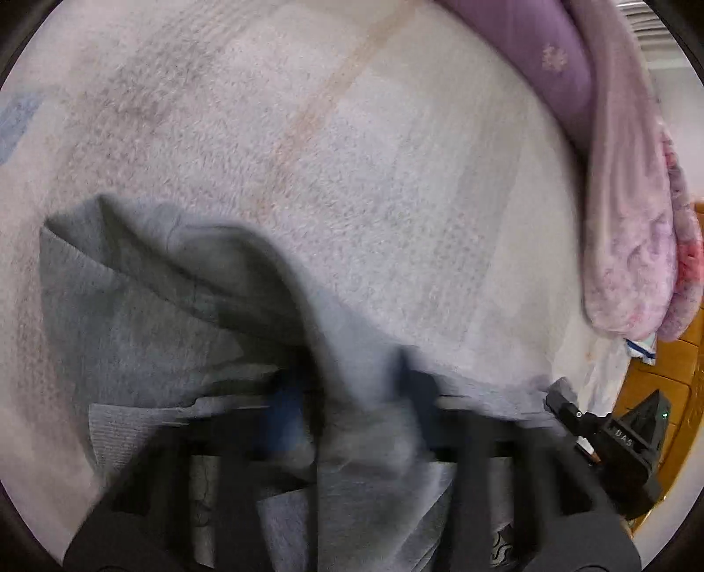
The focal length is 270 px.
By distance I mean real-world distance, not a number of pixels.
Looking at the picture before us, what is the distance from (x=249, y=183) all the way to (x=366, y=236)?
6.2 cm

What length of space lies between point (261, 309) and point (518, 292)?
0.200 metres

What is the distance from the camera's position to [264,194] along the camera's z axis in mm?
112

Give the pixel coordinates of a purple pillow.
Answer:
(545, 57)

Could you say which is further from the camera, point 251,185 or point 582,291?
point 582,291

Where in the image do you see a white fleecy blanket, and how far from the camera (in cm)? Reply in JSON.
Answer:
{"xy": [352, 154], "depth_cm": 12.6}

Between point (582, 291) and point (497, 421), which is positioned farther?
point (582, 291)

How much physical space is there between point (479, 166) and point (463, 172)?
0.020 meters

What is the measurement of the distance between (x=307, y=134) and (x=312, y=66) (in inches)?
1.78

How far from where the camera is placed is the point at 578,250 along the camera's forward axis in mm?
252

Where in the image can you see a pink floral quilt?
(633, 229)

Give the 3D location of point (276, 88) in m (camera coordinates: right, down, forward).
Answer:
(-0.038, -0.097, 0.106)

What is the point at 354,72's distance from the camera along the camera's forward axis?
12.0 centimetres

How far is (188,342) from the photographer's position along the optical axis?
0.333ft

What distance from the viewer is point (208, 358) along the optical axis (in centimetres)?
10.5

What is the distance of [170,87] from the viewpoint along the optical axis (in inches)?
3.26

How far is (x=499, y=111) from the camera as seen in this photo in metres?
0.171

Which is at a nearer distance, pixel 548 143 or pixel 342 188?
pixel 342 188

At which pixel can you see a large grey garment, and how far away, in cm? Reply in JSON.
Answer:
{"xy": [145, 307], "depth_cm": 9.3}

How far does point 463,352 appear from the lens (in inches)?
6.87

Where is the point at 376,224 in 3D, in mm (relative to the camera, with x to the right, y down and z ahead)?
(12, -30, 136)
